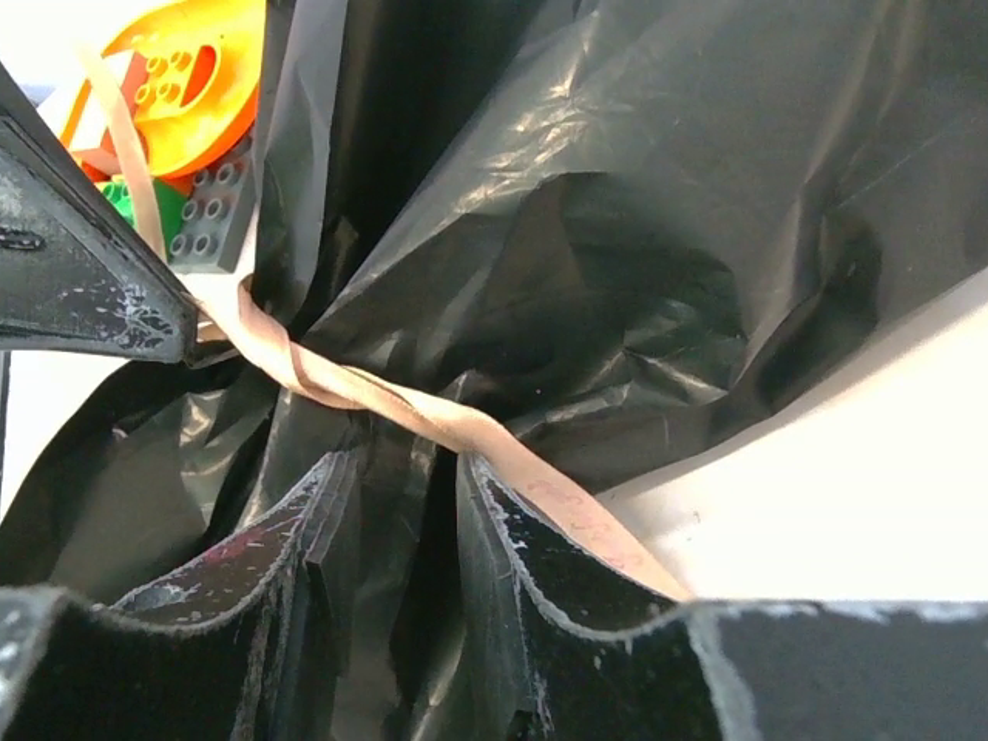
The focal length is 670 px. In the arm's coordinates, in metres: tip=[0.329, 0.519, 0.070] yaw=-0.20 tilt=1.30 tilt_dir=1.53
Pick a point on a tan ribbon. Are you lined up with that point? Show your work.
Tan ribbon: at (341, 386)
Spot straight below the gripper: (424, 476)
Gap right in the picture ≈ -0.003 m
Gap up in the picture ≈ 0.014 m
Picture right, in the arm's axes = (cos(yaw), sin(yaw)) = (cos(-0.20), sin(-0.20)) = (0.980, -0.199)
Picture up, in the arm's axes = (-sin(yaw), cos(yaw)) = (0.199, 0.980)
Move = gap right × picture right + gap up × picture up = -0.003 × (0.980, -0.199) + 0.014 × (0.199, 0.980) = (0.000, 0.014) m
Target = tip + move = (0.329, 0.519) + (0.000, 0.014) = (0.329, 0.533) m
Length of the move = √(0.000² + 0.014²) = 0.014 m
Lined up (within 0.02 m)? 0.014 < 0.02, so yes
